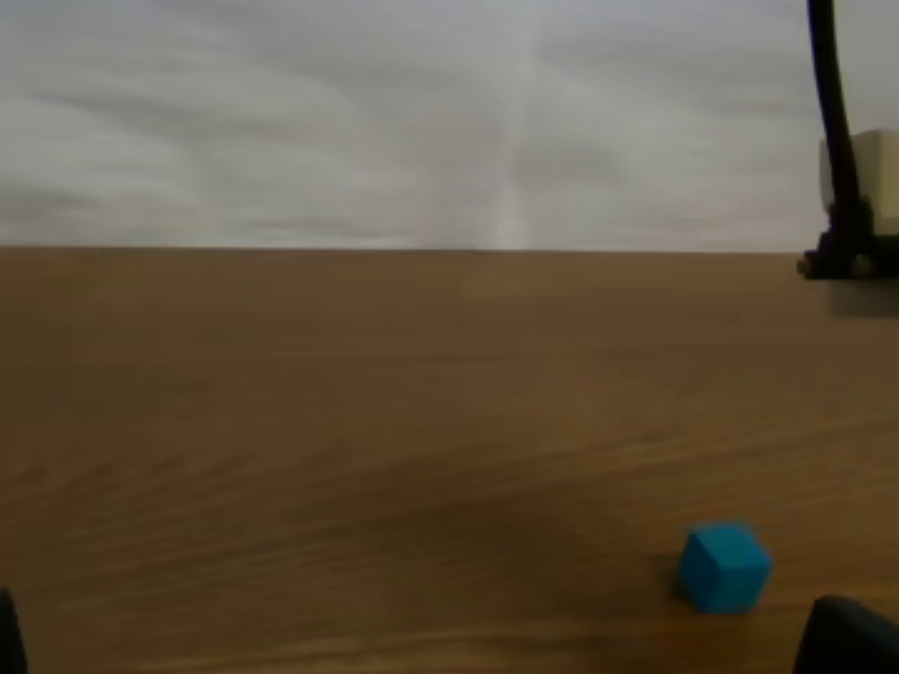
Operator: Sideways adjustment for the blue cube? (Unit: cm) Digits only. Use signs: + is right.
Robot: 12.4
Operator: In the approach direction, what's the distance between the fingertips and the blue cube? (Unit: cm) Digits only.
Robot: 19.8
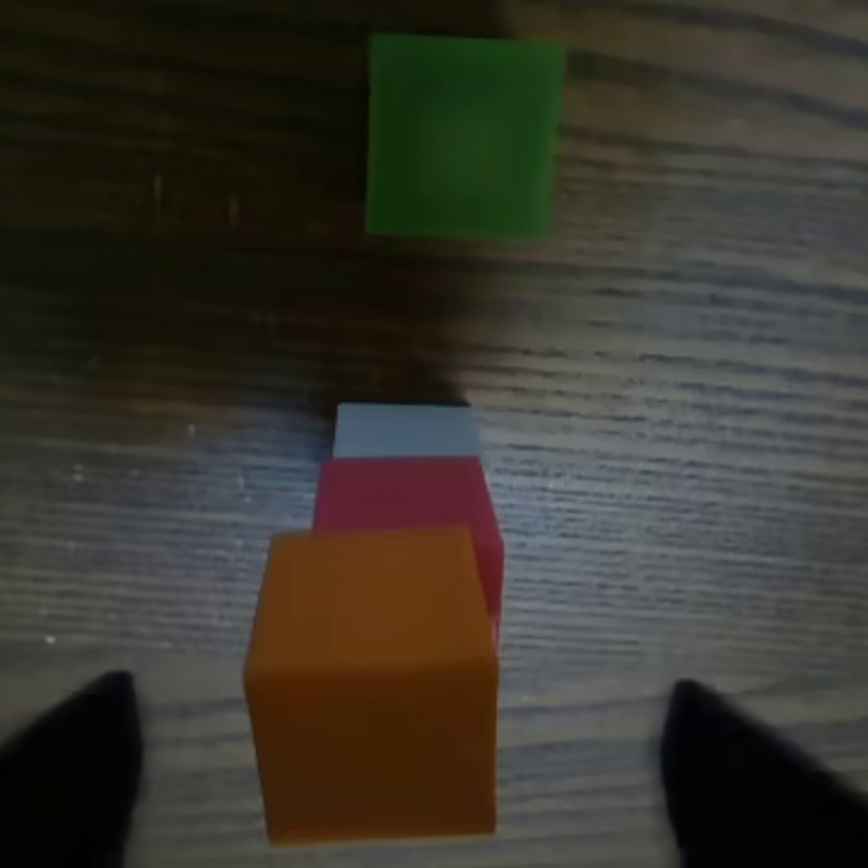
Operator: Sideways adjustment for the green cube at 464,92? (Unit: cm) Digits only. Count right as positive.
Robot: 0.7
Operator: In the approach direction, what's the distance between the fingertips and the green cube at 464,92? (Unit: cm) Digits only.
Robot: 4.5
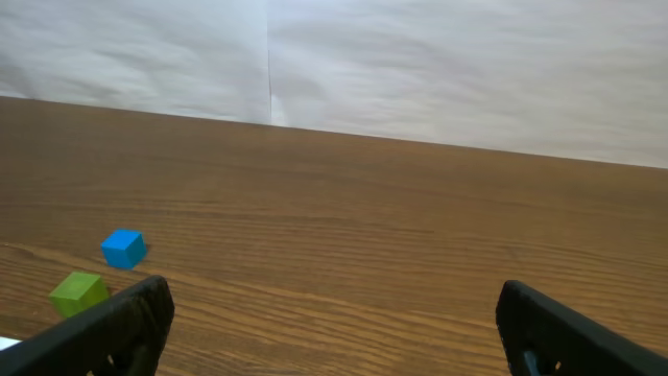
Operator: Sideways adjustment for the blue cube at 123,249? (Unit: cm) Digits only. Count right as positive.
Robot: -20.0
Operator: In the approach direction, what's the distance between the fingertips and the blue cube at 123,249? (Unit: cm) Digits only.
Robot: 17.9
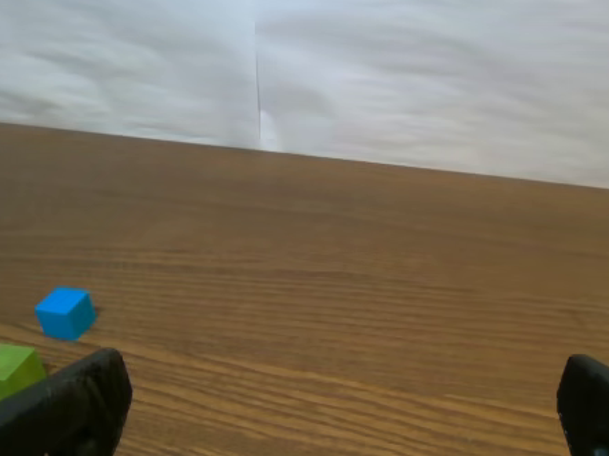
Operator: Sideways adjustment for the small green cube at 7,369? (Unit: cm) Digits only. Use signs: + is right.
Robot: -20.5
Operator: In the approach direction, what's the distance between the fingertips and the small green cube at 7,369? (Unit: cm) Digits only.
Robot: 12.4
